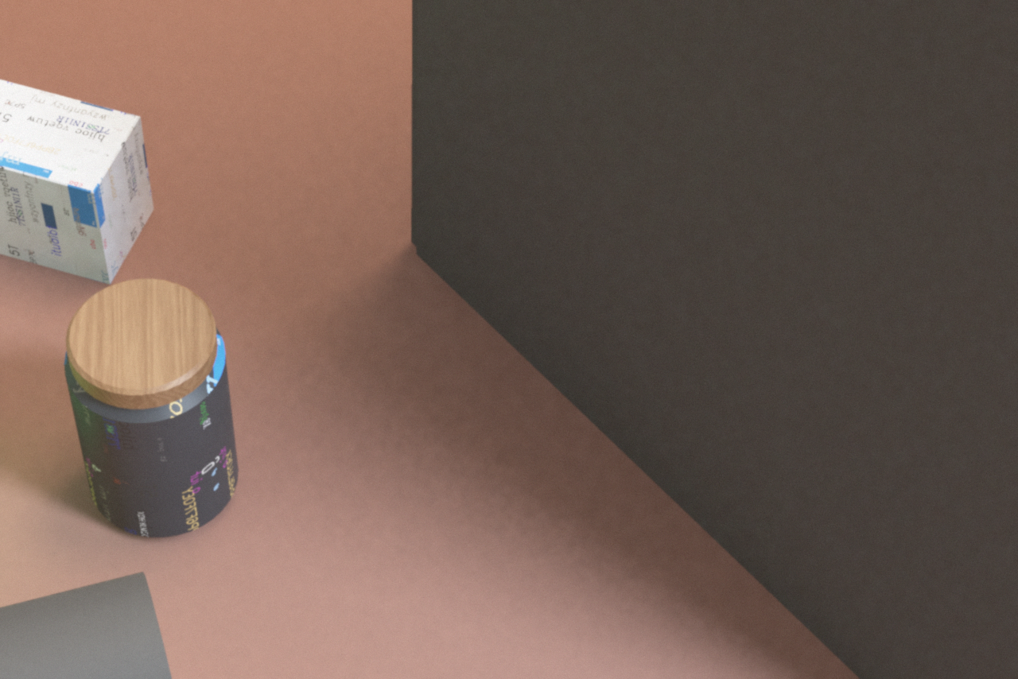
**Question:** Distance between the jar near (152, 407) and the spot at (146, 292) please
Use a full sentence.
**Answer:** From the jar near (152, 407) to the spot at (146, 292) it is 6.2 centimetres.

**Question:** What's the depth to the jar near (152, 407)? Use a full sentence.
**Answer:** The camera sees the jar near (152, 407) at a depth of 96.2 centimetres.

**Question:** So how far away from us is the spot at (764, 521) in this picture? Use a full sentence.
**Answer:** The camera depth at the spot at (764, 521) is 101.1 centimetres.

**Question:** Range to the spot at (921, 622)? Use a full sentence.
**Answer:** The depth of the spot at (921, 622) is 94.3 centimetres.

**Question:** How far off is the spot at (146, 292) from whoever took this picture? Use a full sentence.
**Answer:** From where the picture was taken, the spot at (146, 292) is about 98.9 centimetres away.

